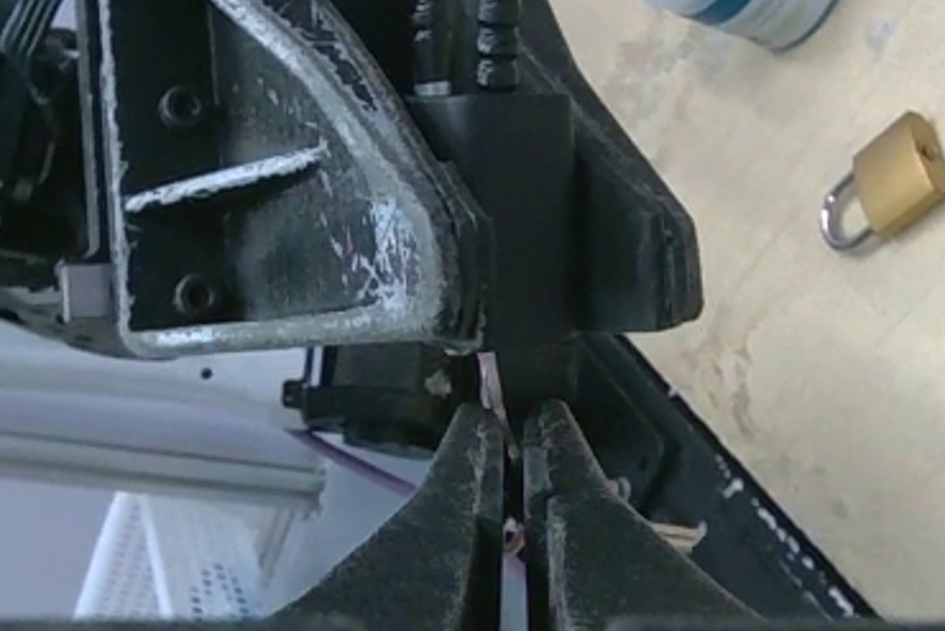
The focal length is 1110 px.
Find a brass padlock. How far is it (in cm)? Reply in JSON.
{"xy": [895, 182], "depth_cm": 40.5}
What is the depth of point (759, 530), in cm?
44.9
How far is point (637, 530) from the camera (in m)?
0.10
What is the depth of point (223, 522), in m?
0.91
